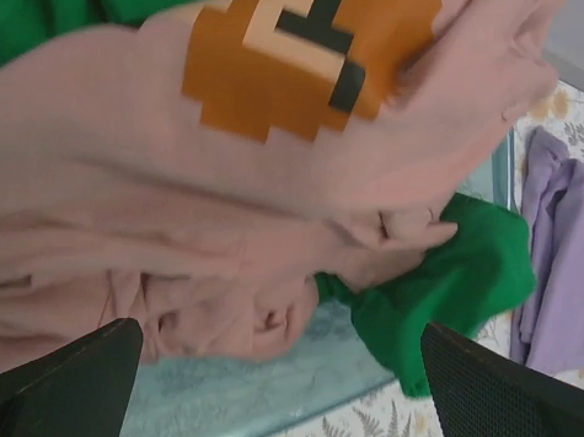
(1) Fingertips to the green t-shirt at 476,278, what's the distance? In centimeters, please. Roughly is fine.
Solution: 18 centimeters
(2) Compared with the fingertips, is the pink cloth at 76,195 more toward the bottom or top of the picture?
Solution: Top
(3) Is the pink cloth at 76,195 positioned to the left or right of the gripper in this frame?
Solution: Left
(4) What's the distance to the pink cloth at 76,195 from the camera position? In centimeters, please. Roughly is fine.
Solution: 18 centimeters
